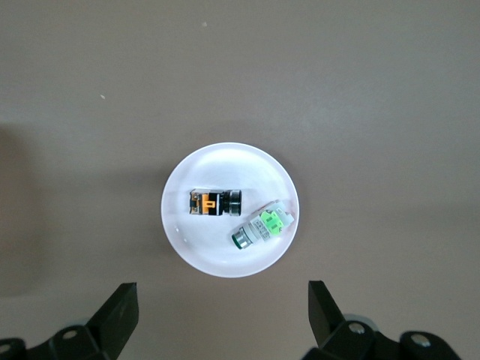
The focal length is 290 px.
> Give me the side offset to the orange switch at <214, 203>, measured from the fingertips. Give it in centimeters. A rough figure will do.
Looks like 2 centimeters to the left.
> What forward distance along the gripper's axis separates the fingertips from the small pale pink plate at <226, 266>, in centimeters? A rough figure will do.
23 centimeters in the pointing direction.
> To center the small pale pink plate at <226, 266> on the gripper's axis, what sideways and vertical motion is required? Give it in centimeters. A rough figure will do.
Shift 1 centimeter to the left and 9 centimeters down.
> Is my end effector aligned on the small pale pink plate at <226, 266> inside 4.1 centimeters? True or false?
False.
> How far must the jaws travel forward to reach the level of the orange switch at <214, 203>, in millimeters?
204 millimeters forward.
